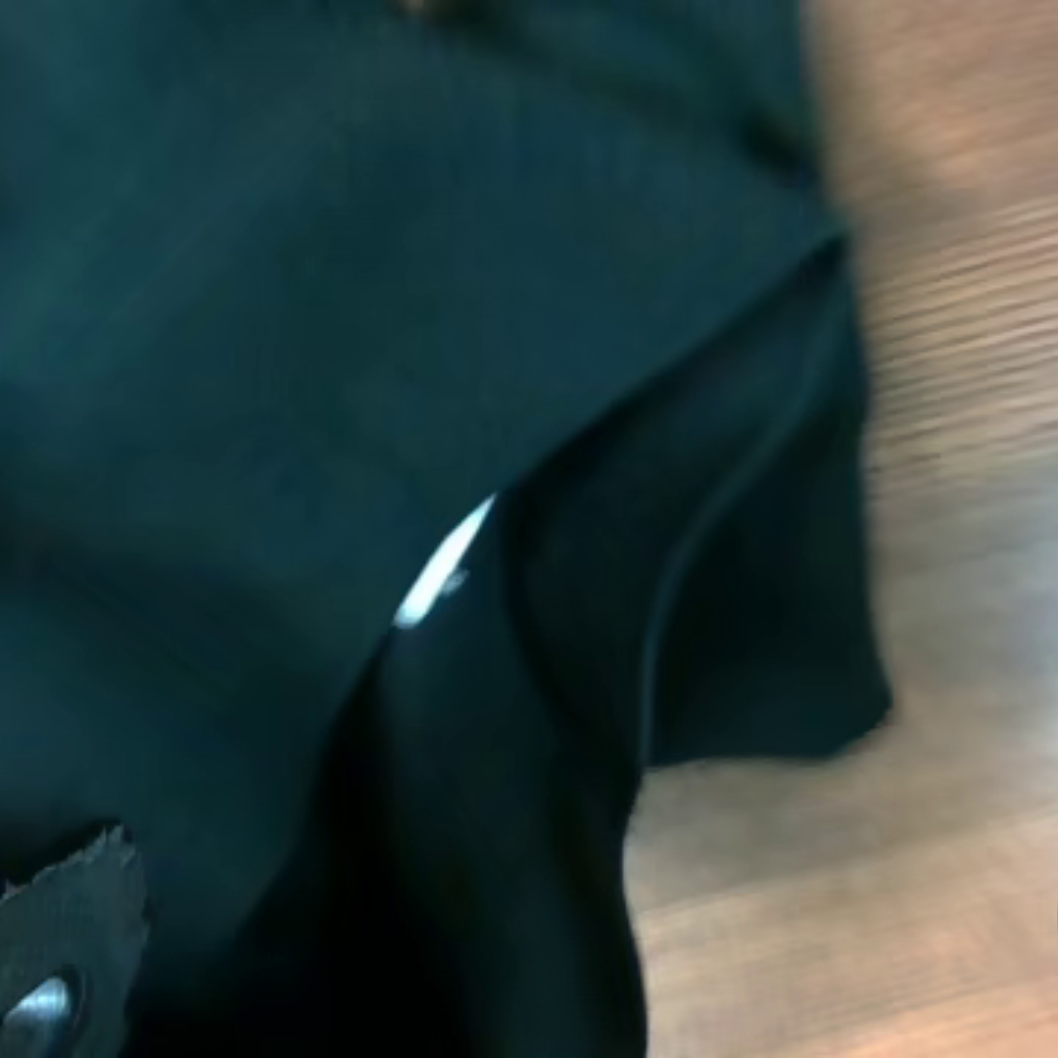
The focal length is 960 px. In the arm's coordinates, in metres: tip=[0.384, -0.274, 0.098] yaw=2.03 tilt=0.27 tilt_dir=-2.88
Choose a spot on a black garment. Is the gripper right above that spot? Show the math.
Black garment: pixel (183, 283)
Going straight down, the gripper lands at: (581, 593)
Error right in the picture ≈ -0.078 m
Error up in the picture ≈ 0.062 m
Picture right, in the arm's axes = (cos(yaw), sin(yaw)) = (cos(2.03), sin(2.03)) = (-0.443, 0.896)
Picture up, in the arm's axes = (-sin(yaw), cos(yaw)) = (-0.896, -0.443)
Move = error right × picture right + error up × picture up = -0.078 × (-0.443, 0.896) + 0.062 × (-0.896, -0.443) = (-0.021, -0.097) m
Goal = tip + move = (0.384, -0.274) + (-0.021, -0.097) = (0.363, -0.371) m
Length of the move = √((-0.021)² + (-0.097)²) = 0.099 m
Lined up (within 0.02 m)? 0.099 ≥ 0.02, so no
